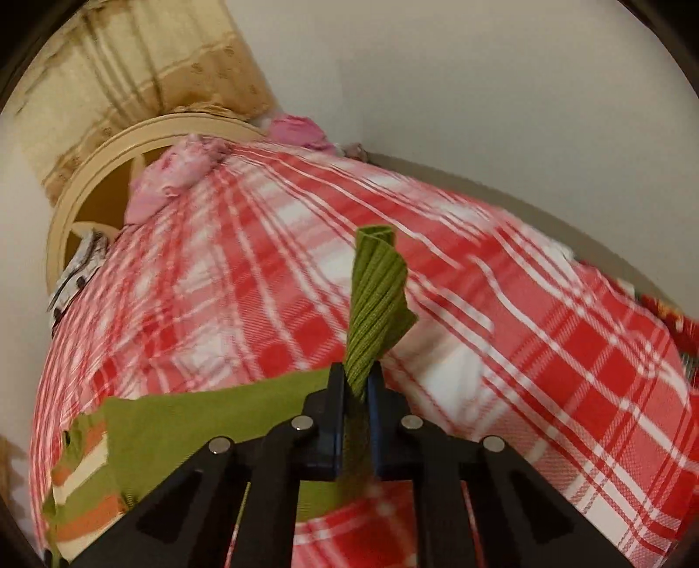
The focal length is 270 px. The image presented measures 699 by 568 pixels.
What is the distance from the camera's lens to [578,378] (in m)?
0.129

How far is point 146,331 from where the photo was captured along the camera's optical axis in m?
0.304

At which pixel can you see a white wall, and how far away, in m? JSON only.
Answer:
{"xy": [480, 109], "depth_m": 0.793}

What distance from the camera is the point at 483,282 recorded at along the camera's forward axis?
0.198 meters

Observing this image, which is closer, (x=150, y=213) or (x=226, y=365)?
(x=226, y=365)

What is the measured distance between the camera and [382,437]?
69mm

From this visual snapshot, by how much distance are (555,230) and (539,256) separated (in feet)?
3.339

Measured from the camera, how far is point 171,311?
31.3 cm

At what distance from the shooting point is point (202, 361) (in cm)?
24.1

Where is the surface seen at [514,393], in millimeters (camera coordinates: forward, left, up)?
(143, -104, -59)

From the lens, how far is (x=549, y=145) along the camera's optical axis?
2.122ft

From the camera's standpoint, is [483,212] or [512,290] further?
[483,212]

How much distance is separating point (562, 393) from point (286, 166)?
0.665 meters

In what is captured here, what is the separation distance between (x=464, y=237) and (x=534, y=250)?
7.5cm

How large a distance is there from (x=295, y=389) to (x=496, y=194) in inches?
50.02

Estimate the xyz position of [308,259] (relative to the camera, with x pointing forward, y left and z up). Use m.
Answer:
(0.292, 0.049, 0.045)

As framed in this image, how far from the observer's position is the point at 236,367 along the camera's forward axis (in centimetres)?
22.4

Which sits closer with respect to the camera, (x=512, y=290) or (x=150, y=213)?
(x=512, y=290)
